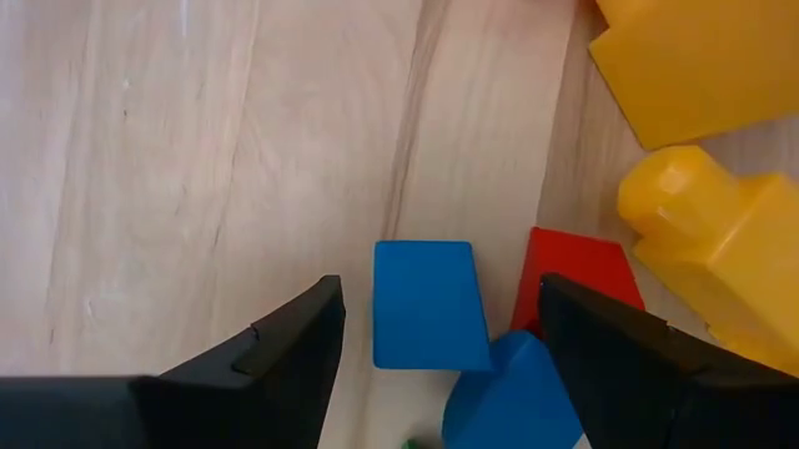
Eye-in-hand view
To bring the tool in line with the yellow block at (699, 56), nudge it right.
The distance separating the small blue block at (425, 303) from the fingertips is 13mm.
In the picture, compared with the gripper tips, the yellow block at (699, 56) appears higher.
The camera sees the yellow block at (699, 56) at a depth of 96mm.
